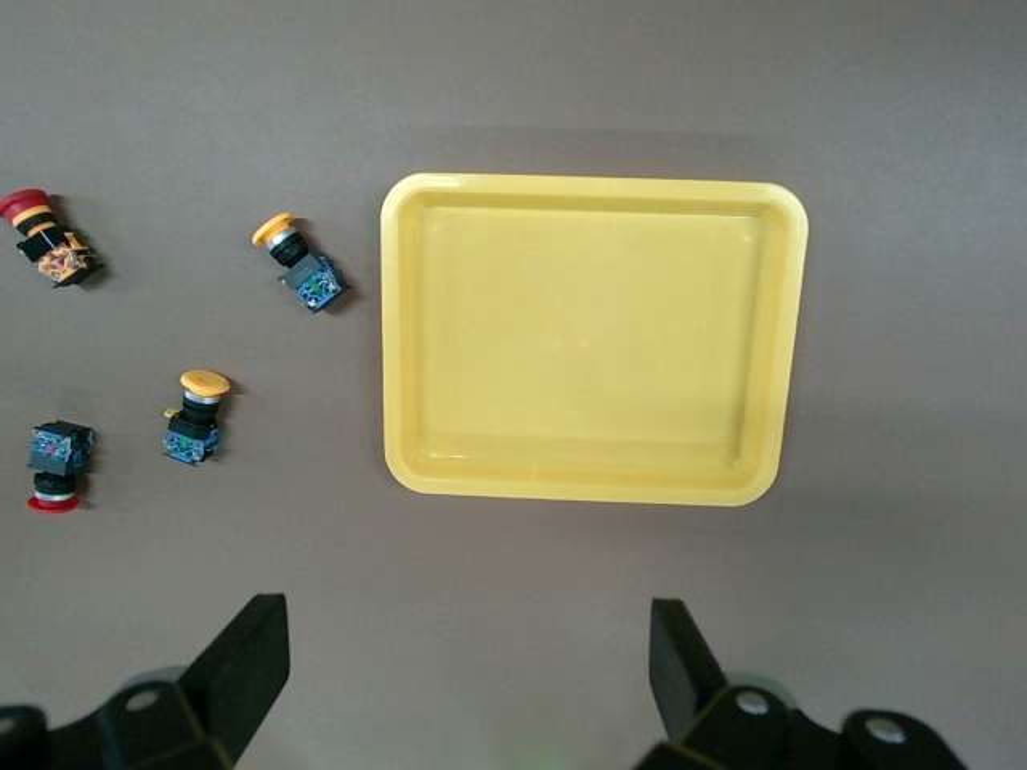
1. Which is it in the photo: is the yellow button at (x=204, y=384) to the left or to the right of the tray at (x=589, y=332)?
Left.
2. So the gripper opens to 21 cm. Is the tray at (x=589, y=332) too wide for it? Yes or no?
Yes.
